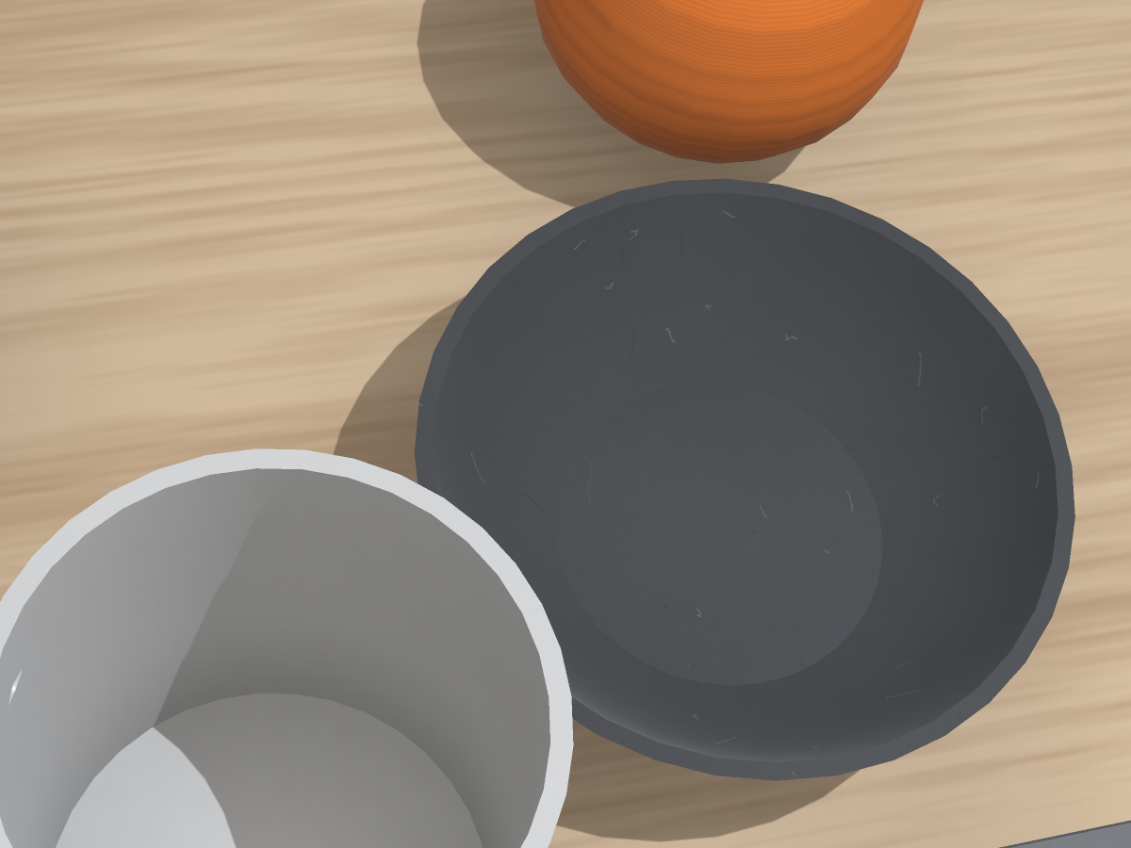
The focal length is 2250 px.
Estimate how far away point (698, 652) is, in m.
0.395
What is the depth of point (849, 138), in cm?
45.5
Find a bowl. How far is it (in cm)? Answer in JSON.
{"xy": [756, 474], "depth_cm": 41.3}
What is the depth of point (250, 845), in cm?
37.0
